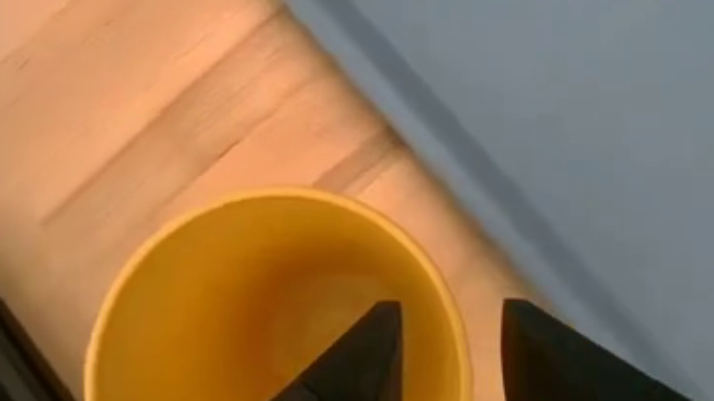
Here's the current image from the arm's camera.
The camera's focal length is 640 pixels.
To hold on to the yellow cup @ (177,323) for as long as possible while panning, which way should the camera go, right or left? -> Left.
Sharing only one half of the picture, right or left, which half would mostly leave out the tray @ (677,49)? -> Left.
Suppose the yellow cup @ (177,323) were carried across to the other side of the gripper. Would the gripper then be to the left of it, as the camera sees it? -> Yes.
